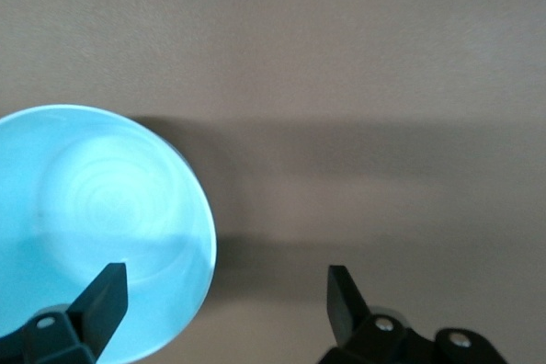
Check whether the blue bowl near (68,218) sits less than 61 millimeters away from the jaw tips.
No.
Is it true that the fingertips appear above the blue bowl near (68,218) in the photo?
No.
